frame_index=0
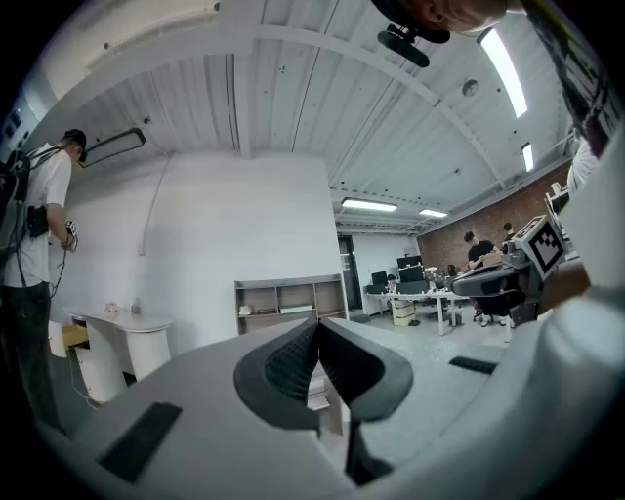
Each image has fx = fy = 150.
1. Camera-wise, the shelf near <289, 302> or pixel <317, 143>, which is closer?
shelf near <289, 302>
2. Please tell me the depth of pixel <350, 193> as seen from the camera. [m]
2.71
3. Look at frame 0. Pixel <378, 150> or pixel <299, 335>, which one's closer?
pixel <299, 335>
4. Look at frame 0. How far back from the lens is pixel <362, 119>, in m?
1.28
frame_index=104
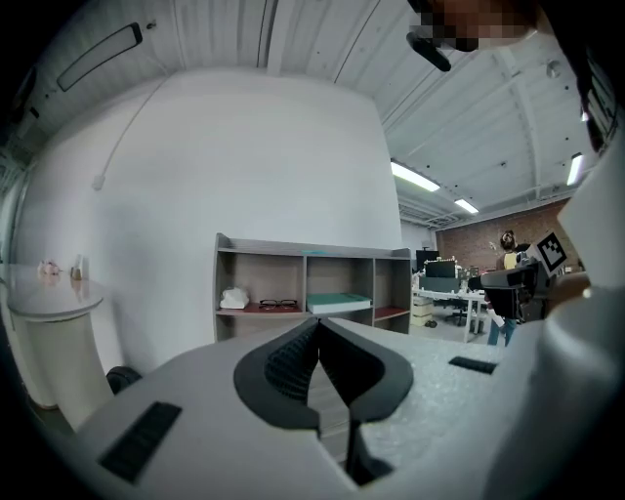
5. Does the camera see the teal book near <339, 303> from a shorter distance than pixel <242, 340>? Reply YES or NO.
NO
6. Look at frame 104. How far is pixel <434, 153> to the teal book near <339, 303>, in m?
2.64
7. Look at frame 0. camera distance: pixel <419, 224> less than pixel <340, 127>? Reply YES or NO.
NO
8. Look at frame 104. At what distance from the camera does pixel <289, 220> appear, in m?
0.65
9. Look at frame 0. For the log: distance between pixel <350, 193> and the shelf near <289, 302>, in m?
2.32
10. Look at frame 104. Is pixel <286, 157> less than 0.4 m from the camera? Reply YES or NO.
NO
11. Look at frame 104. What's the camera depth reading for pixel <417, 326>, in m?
2.37
